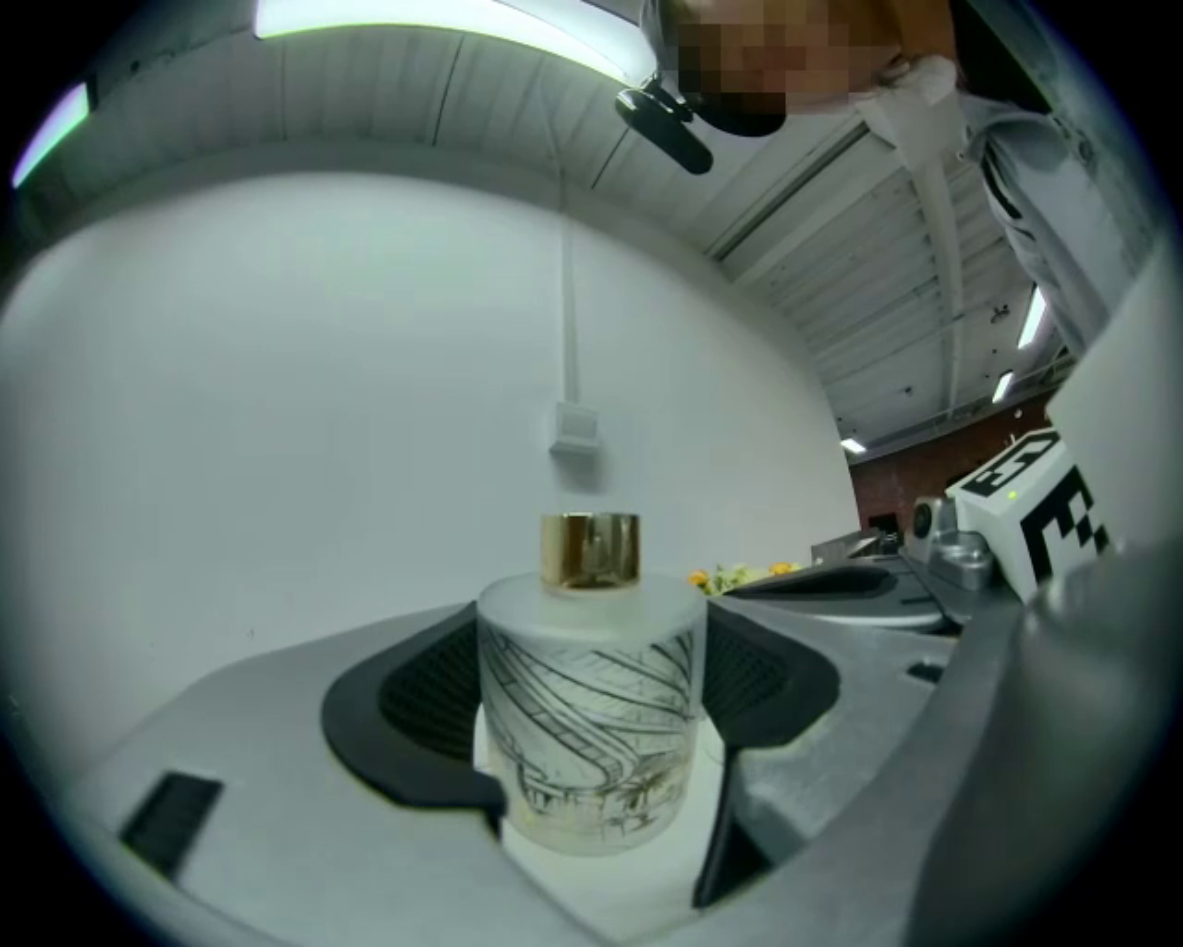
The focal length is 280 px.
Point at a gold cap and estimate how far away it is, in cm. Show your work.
Location: (588, 552)
Endpoints: (590, 513), (590, 589)
Span in pixels = 589 - 513 = 76 px
Actual span ≈ 2.1 cm
Depth = focal length × actual span / span in pixels = 280 × 2.1 / 76 = 7.7 cm
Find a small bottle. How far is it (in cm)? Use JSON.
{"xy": [594, 722], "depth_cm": 5.7}
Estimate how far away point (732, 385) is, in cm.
88.0
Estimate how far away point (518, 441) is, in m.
0.467
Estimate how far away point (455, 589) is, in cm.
35.7
